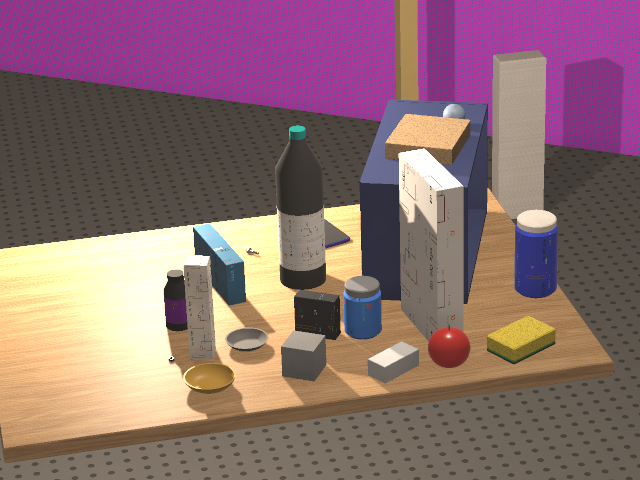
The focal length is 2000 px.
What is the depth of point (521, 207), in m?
5.82
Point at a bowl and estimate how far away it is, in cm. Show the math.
Position in the image: (209, 377)
Endpoints: (183, 378), (234, 378)
Size in pixels = 234 - 183 = 51 px
Actual size ≈ 8.8 cm
Depth = focal length × actual size / size in pixels = 2000 × 8.8 / 51 = 345.1 cm
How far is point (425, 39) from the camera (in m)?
6.33
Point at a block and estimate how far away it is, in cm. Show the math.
Position in the image: (303, 355)
Endpoints: (300, 378), (306, 333)
Size in pixels = √((306 - 300)² + (378 - 333)²) = 45 px
Actual size ≈ 7.9 cm
Depth = focal length × actual size / size in pixels = 2000 × 7.9 / 45 = 351.1 cm
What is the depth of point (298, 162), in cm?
365.8
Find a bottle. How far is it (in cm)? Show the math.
Position in the image: (300, 214)
Endpoints: (297, 126), (303, 289)
Size in pixels = √((303 - 297)² + (289 - 126)²) = 163 px
Actual size ≈ 31.8 cm
Depth = focal length × actual size / size in pixels = 2000 × 31.8 / 163 = 390.2 cm
